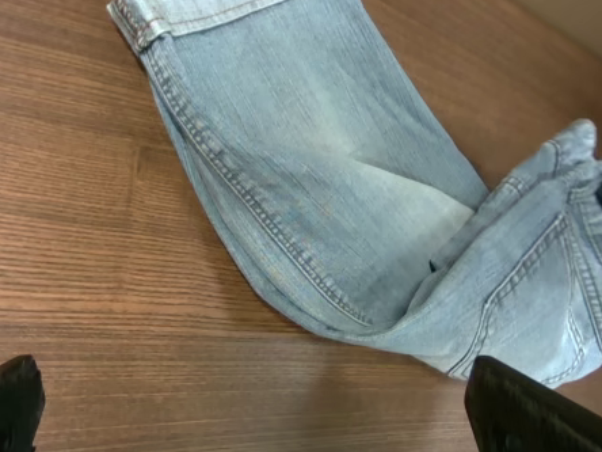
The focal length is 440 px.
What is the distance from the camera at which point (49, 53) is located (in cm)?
22.4

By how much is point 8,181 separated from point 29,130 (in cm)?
2.9

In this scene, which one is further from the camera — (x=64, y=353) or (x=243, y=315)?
(x=243, y=315)

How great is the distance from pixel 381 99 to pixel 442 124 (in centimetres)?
7.3

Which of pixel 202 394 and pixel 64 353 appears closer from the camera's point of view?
pixel 64 353

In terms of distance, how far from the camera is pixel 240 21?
299 millimetres

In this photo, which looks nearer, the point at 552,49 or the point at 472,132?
the point at 472,132

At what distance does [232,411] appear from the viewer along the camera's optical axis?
0.25m

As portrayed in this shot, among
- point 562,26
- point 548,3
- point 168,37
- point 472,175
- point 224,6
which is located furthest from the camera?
point 562,26

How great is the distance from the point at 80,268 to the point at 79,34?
0.433 feet

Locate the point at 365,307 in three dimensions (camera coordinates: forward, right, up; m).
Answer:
(0.302, 0.042, -0.055)

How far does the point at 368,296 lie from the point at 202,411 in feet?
0.43

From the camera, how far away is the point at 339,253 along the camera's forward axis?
0.30m

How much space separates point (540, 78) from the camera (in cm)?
52.5

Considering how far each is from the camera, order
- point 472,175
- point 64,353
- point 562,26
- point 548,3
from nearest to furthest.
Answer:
point 64,353, point 472,175, point 548,3, point 562,26

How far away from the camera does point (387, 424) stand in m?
0.31

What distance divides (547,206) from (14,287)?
13.67 inches

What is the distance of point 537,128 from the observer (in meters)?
0.50

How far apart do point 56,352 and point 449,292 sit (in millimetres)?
242

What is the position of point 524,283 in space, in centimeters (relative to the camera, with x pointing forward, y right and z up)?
(32.7, 15.7, -4.0)

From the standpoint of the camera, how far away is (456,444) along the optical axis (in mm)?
340

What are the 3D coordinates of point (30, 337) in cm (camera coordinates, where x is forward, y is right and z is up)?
(19.6, -12.8, -5.3)

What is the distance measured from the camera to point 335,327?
28.1cm
